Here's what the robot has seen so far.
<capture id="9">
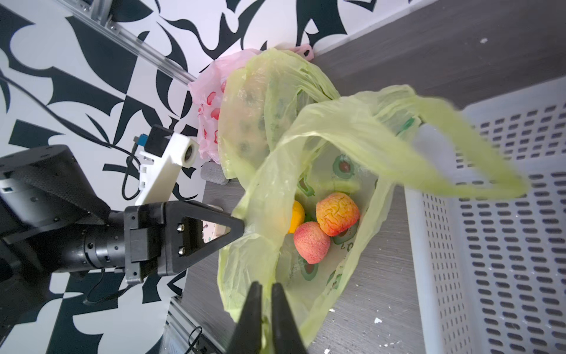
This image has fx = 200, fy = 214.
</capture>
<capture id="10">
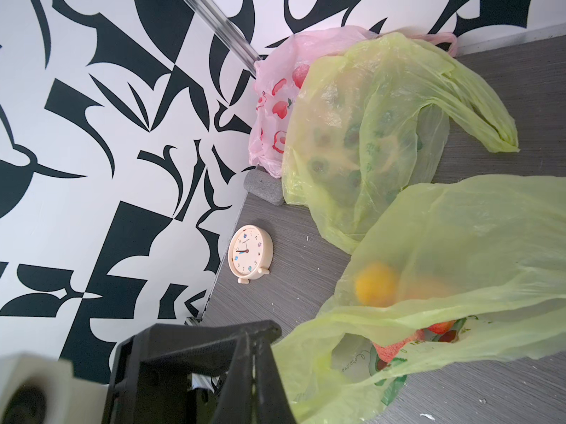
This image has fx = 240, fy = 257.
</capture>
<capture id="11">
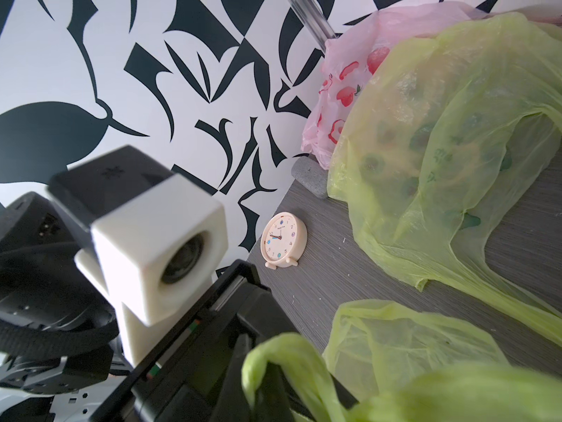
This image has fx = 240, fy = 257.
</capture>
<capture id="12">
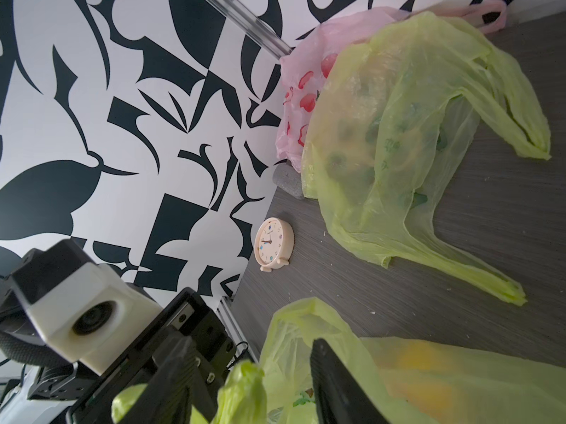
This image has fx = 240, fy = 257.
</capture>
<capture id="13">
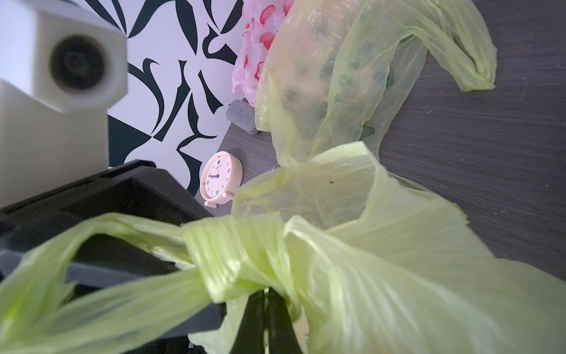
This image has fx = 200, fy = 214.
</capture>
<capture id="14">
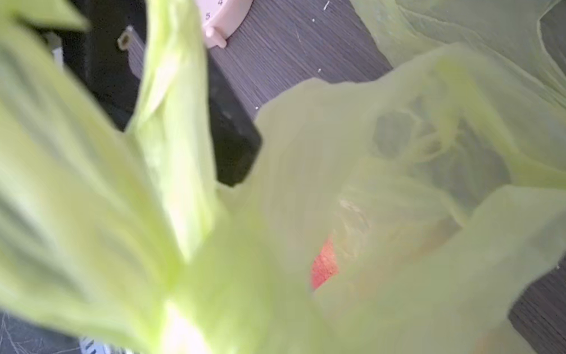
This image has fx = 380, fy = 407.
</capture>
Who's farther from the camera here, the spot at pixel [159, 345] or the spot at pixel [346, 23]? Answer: the spot at pixel [346, 23]
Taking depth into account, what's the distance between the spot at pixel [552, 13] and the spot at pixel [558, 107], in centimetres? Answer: 6.8 centimeters
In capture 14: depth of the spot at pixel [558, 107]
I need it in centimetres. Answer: 29.3 centimeters
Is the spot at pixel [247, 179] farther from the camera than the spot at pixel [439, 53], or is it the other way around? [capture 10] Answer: the spot at pixel [247, 179]
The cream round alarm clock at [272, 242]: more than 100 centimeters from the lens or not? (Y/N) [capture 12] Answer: N
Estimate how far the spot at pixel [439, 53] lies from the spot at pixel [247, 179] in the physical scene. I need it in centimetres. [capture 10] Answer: 45.0 centimeters
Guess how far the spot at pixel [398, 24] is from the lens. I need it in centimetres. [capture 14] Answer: 32.7 centimeters
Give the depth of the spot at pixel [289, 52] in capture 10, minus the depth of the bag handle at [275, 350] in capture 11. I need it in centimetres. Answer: 47.7 centimeters
